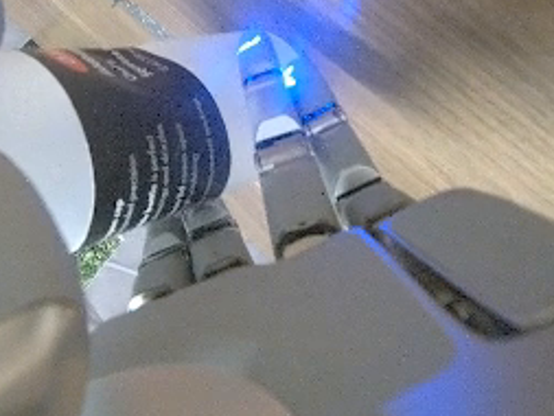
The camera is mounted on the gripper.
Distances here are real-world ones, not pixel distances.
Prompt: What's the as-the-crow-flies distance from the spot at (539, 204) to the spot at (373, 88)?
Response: Around 66 mm.

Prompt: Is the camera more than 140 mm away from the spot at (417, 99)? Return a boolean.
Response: true

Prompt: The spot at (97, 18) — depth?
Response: 328 mm from the camera.

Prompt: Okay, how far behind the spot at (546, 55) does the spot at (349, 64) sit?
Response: Something like 53 mm.

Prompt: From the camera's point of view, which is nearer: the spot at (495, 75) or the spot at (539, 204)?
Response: Pretty sure it's the spot at (495, 75).

